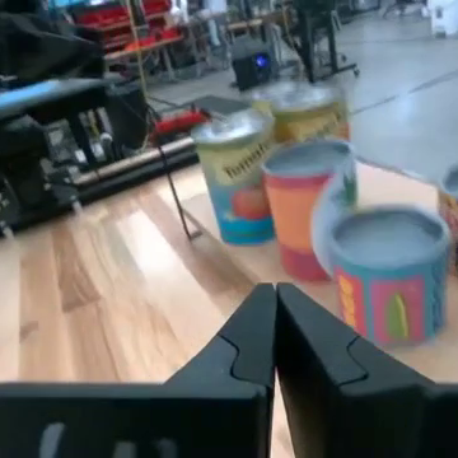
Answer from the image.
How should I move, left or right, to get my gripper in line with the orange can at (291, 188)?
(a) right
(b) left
a
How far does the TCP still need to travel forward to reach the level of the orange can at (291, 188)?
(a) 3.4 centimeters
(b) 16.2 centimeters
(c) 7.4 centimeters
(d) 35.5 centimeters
b
